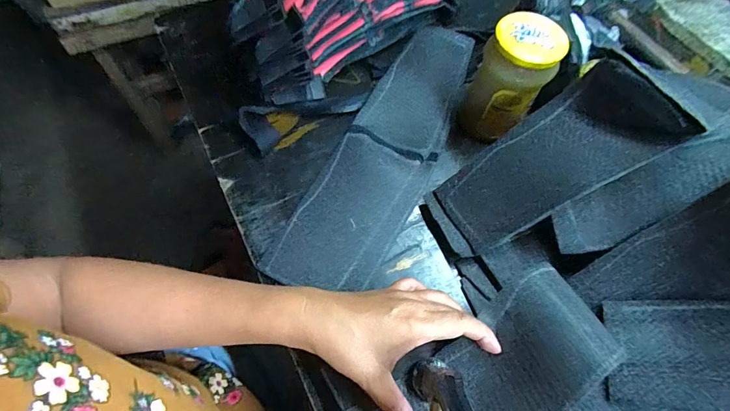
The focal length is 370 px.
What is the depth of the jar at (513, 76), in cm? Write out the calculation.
Endpoints: (542, 14), (479, 140)
Physical size ≈ 15.9 cm
Size in pixels = √((542 − 479)² + (140 − 14)²) = 141 px
Distance = focal length × physical size / size in pixels = 370 × 15.9 / 141 = 41.7 cm
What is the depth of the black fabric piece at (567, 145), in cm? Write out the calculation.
Endpoints: (437, 221), (667, 94)
Physical size ≈ 24.3 cm
Size in pixels = √((667 − 437)² + (221 − 94)²) = 263 px
Distance = focal length × physical size / size in pixels = 370 × 24.3 / 263 = 34.2 cm
